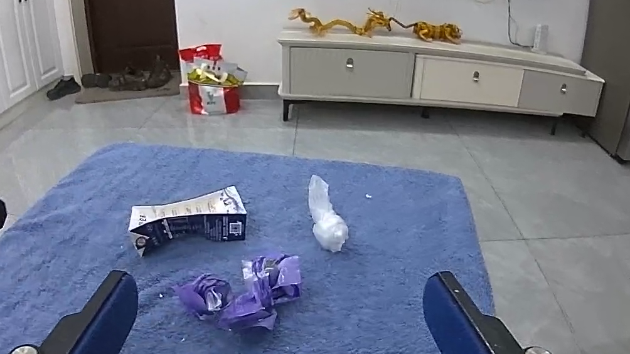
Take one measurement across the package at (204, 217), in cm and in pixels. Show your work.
Physical span ≈ 12.9 cm
Edges: (128, 229), (246, 211)
Span in the image = √((246 − 128)² + (229 − 211)²) = 119 px
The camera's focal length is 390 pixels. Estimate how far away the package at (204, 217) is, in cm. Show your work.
Depth = focal length × physical span ÷ span in the image = 390 × 12.9 ÷ 119 = 42.3 cm
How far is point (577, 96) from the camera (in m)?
1.645
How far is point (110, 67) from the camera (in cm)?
277.1
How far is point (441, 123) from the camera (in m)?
1.874
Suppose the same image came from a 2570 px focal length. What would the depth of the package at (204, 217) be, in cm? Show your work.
Depth = focal length × physical span ÷ span in the image = 2570 × 12.9 ÷ 119 = 278.6 cm
